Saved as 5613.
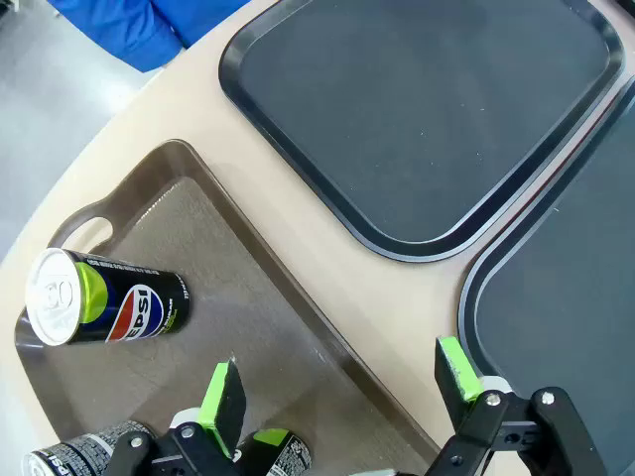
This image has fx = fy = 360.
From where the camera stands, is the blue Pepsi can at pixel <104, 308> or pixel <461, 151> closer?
the blue Pepsi can at pixel <104, 308>

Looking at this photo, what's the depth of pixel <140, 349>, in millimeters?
260 millimeters

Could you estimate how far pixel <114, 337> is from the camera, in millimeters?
178 millimeters

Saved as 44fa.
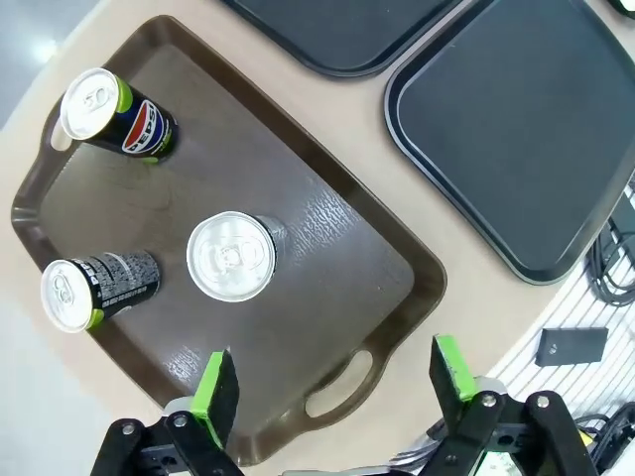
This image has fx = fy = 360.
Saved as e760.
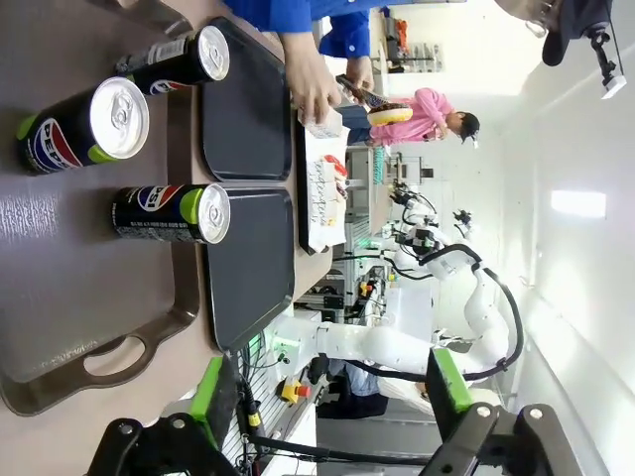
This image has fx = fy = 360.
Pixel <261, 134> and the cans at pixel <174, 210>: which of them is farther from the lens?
pixel <261, 134>

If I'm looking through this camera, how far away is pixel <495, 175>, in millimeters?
4258 millimeters

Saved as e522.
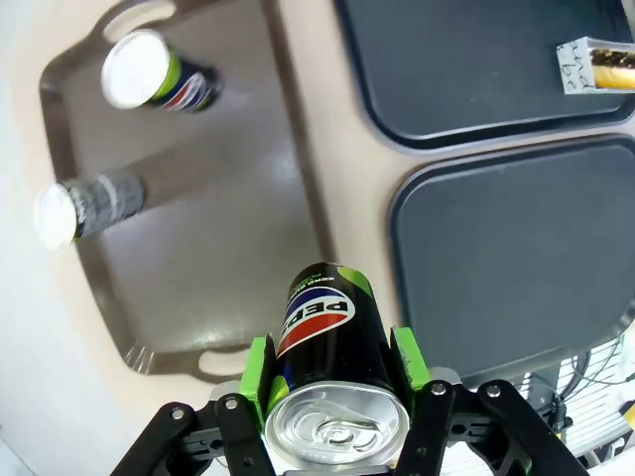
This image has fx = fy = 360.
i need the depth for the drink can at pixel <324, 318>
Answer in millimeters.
156 millimeters

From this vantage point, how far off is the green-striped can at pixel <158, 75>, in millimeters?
198 millimeters

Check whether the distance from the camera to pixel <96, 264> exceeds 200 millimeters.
yes

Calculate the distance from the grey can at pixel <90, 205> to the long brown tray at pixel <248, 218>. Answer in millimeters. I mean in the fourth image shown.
150 millimeters

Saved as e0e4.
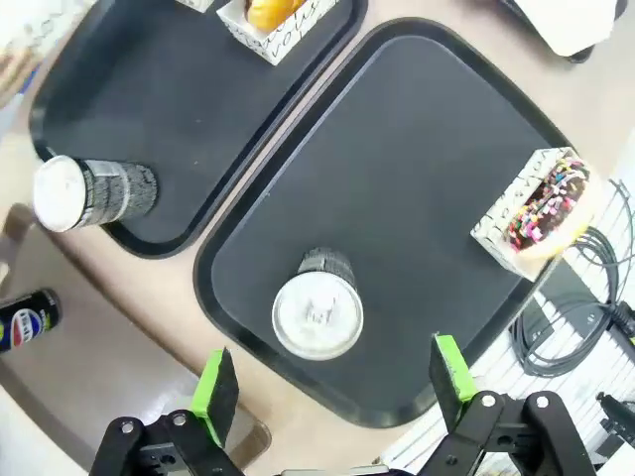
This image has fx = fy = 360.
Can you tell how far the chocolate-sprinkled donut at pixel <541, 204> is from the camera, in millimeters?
226 millimeters

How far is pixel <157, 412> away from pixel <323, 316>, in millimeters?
279 millimeters

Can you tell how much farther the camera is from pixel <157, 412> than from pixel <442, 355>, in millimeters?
221 millimeters

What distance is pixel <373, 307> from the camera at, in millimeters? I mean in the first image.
237 millimeters

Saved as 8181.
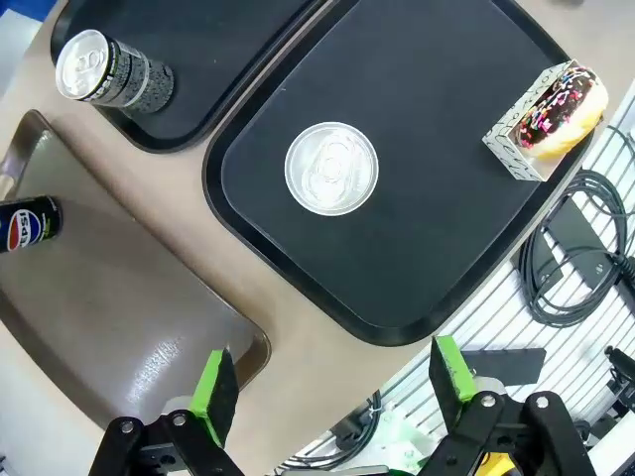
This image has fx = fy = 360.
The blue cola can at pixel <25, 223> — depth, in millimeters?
273 millimeters

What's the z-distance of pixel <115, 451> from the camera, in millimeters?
75 millimeters

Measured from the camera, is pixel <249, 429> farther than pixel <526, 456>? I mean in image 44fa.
yes

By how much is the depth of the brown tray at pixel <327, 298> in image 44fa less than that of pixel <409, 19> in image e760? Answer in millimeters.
3596 millimeters

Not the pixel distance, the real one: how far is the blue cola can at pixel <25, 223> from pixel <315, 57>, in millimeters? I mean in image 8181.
323 millimeters

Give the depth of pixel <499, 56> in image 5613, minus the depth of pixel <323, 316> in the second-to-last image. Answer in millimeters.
46 millimeters

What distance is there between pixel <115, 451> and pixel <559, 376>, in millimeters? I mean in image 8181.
653 millimeters

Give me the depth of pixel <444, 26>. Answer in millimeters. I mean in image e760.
3803 millimeters

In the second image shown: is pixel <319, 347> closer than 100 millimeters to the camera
no

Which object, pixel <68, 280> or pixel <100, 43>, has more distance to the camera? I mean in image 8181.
pixel <68, 280>

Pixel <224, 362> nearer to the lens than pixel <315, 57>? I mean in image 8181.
yes

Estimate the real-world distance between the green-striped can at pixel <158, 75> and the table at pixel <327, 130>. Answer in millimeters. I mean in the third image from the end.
163 millimeters

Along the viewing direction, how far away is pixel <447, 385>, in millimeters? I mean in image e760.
110 millimeters

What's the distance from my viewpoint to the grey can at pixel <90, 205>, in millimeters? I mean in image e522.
250 millimeters

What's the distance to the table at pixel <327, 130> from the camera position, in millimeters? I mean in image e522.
317 millimeters

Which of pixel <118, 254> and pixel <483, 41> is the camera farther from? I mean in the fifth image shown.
pixel <118, 254>

